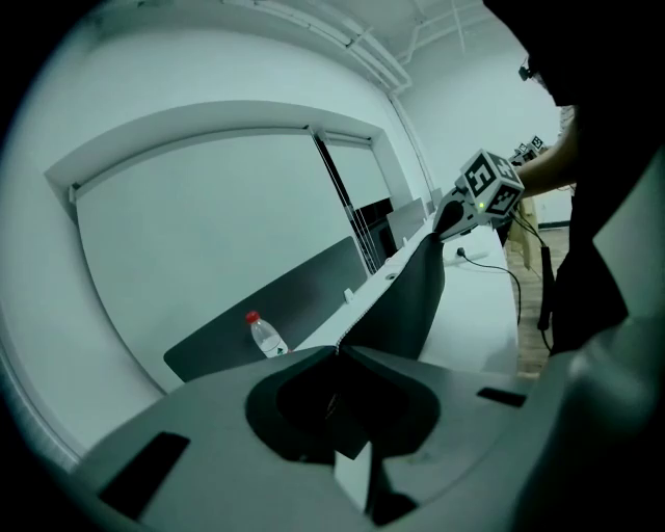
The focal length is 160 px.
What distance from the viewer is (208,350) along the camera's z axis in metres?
0.342

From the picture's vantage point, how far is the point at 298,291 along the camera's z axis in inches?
21.40

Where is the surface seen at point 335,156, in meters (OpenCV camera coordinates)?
(0.008, -0.833, 1.059)

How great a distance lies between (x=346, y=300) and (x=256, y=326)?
1.327ft

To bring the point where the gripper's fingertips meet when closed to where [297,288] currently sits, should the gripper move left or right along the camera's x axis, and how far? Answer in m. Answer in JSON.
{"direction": "left", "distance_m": 0.137}

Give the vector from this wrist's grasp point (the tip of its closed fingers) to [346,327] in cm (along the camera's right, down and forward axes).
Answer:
(3.6, 17.2, 42.3)

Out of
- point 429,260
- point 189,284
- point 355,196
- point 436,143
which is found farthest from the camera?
point 436,143

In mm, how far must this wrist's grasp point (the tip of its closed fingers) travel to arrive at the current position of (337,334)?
454

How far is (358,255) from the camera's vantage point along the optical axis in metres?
0.744

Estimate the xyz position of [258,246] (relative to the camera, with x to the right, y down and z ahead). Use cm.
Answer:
(-33.1, -7.8, 64.0)

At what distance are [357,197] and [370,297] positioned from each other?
34.06 inches

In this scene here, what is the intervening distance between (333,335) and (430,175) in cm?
277.2

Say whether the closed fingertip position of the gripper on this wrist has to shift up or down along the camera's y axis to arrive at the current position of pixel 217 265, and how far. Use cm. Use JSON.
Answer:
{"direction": "up", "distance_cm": 5.0}

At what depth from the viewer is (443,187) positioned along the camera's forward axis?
2113 millimetres

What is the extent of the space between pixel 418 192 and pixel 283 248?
1.694m

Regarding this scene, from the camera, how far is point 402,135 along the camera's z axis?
169.3 centimetres

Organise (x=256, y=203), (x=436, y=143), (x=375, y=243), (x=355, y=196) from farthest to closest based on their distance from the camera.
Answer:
(x=436, y=143)
(x=375, y=243)
(x=355, y=196)
(x=256, y=203)

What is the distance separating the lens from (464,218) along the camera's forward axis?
232 mm

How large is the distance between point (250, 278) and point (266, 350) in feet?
1.125

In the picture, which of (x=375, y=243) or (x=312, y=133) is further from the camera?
(x=375, y=243)

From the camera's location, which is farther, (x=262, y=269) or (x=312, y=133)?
(x=312, y=133)

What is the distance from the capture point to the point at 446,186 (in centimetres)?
207.3

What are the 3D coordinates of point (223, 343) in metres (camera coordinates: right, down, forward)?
(-0.322, 0.231, 0.374)

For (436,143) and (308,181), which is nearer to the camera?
(308,181)

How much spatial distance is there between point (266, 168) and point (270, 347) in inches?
30.70

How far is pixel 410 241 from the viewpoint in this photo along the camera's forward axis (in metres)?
1.083

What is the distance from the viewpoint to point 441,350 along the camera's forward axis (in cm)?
29.5
